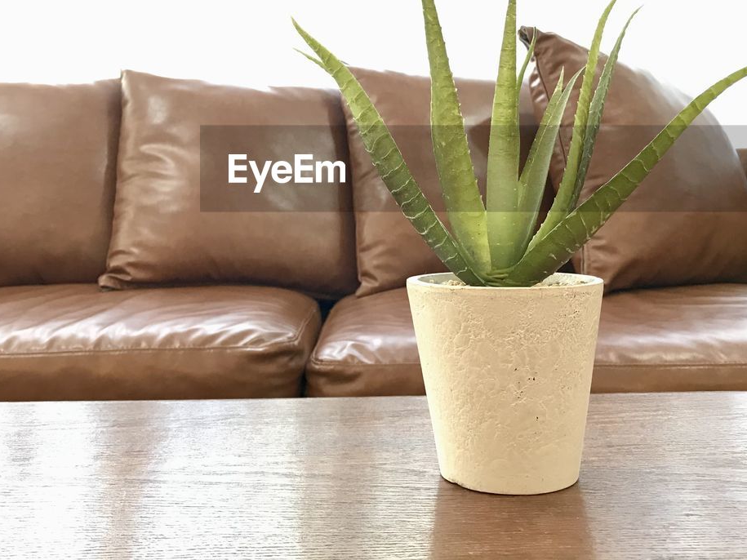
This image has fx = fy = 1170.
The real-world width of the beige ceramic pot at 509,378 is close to 11.0 cm.
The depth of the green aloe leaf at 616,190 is 76.2 cm.
